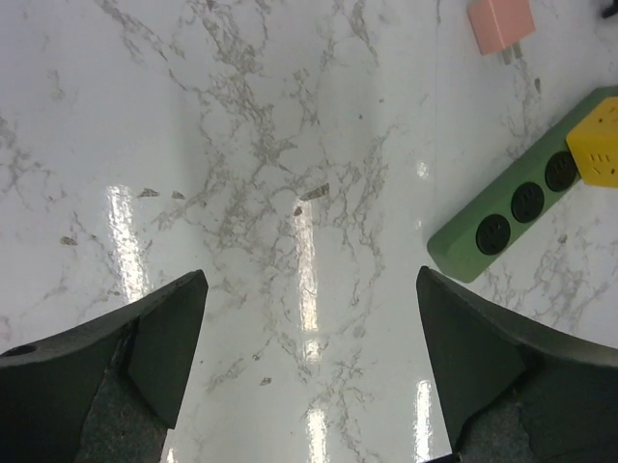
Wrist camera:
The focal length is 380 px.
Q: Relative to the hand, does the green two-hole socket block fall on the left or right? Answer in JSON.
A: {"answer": "right"}
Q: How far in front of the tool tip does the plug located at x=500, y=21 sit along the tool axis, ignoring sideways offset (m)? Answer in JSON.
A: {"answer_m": 0.240}
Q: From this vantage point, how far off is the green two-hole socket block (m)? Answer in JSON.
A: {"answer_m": 0.333}
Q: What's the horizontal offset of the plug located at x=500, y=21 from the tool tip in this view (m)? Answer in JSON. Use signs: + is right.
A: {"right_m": 0.151}
